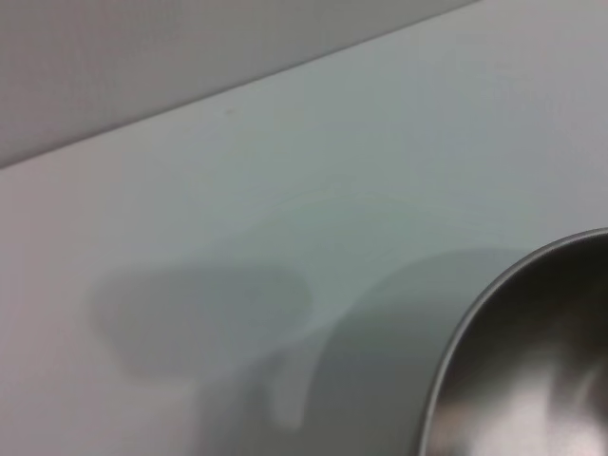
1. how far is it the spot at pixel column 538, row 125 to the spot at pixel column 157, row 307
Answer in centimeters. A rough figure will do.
About 28 cm.
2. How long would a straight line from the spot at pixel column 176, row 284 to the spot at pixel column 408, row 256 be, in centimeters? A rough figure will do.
About 14 cm.
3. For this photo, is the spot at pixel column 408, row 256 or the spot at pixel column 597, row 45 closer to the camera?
The spot at pixel column 408, row 256.
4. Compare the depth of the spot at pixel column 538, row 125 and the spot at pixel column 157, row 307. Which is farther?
The spot at pixel column 538, row 125.
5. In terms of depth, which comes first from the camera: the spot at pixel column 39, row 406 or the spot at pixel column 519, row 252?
The spot at pixel column 39, row 406.
